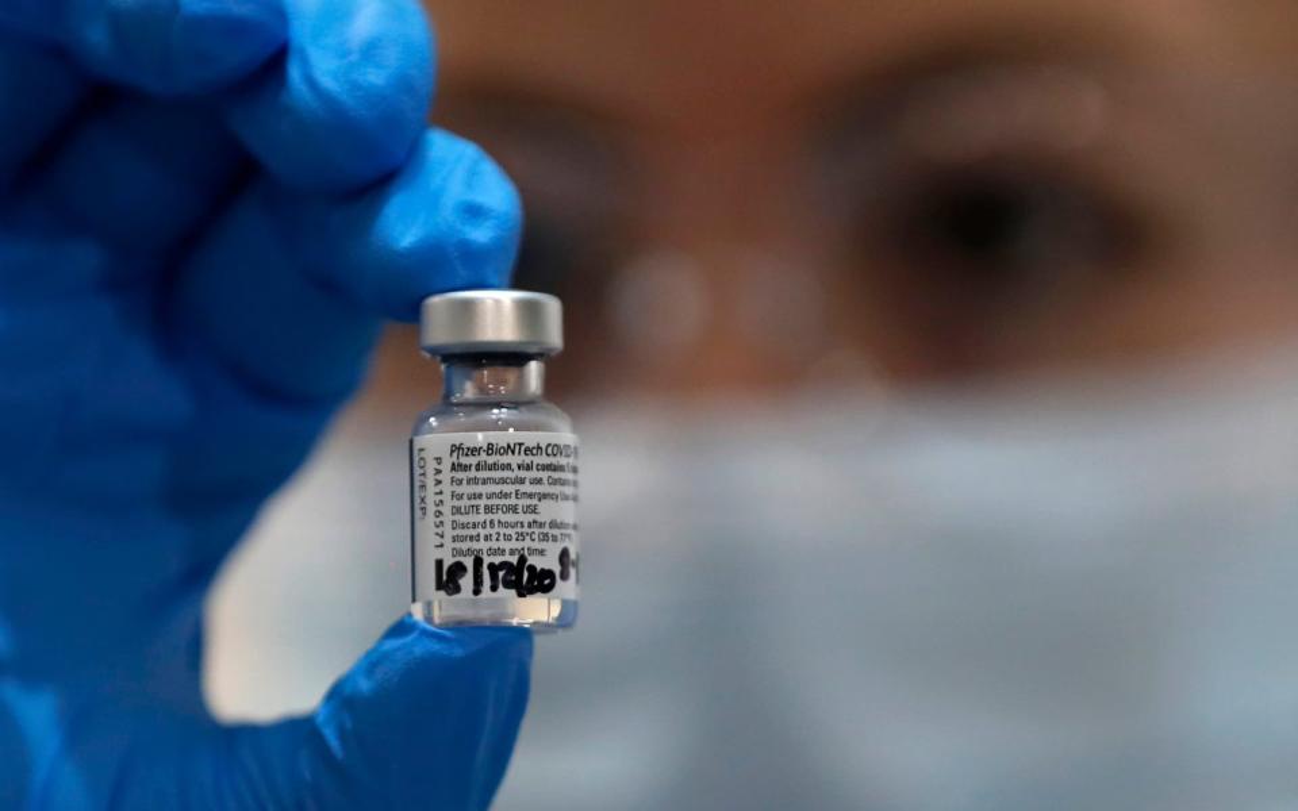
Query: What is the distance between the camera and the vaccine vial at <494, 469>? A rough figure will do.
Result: about 21 centimetres
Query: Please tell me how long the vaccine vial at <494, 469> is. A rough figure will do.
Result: about 3 centimetres
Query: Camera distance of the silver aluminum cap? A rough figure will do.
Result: about 21 centimetres
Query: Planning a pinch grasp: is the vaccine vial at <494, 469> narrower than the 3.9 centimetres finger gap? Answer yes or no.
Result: yes
